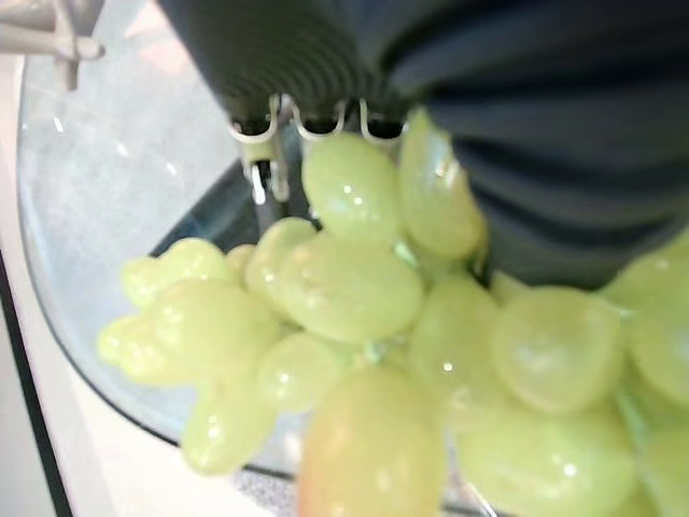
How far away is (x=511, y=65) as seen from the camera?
4.5cm

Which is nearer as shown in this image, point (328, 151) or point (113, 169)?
point (328, 151)

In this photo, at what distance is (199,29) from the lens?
0.204 ft

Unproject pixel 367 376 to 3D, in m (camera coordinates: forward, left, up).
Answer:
(0.084, -0.003, -0.025)

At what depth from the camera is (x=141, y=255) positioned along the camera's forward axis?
238mm

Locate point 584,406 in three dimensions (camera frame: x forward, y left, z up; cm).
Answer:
(6.8, -4.7, -2.7)

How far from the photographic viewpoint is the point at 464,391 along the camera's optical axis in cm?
7.8

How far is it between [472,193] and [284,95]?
5.2 centimetres

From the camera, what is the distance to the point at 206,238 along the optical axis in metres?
0.21

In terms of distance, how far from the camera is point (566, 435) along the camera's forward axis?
0.227 feet

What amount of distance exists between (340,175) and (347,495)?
7.5 cm

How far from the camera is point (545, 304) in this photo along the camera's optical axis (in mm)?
72

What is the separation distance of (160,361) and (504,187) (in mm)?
93

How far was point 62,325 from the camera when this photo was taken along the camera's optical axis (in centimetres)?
26.5

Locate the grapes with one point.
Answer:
[345, 291]

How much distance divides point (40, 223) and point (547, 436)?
37.7 centimetres

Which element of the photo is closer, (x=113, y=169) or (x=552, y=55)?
(x=552, y=55)

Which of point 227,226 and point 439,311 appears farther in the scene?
point 227,226
